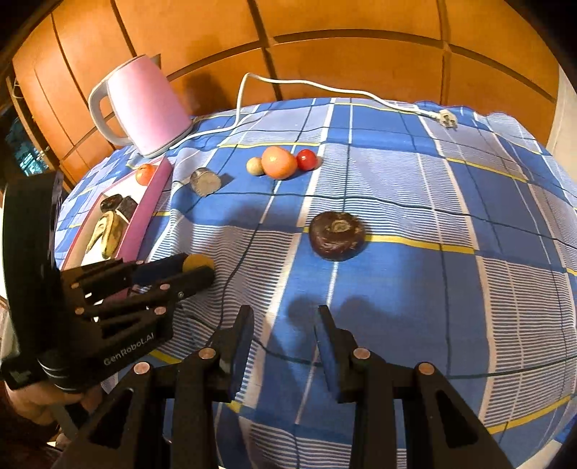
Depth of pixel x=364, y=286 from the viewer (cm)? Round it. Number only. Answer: 15
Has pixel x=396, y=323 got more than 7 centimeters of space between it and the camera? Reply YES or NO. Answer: YES
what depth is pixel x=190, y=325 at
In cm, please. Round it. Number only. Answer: 16
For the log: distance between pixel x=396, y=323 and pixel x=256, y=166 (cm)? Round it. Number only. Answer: 22
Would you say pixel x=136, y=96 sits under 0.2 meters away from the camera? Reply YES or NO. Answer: NO
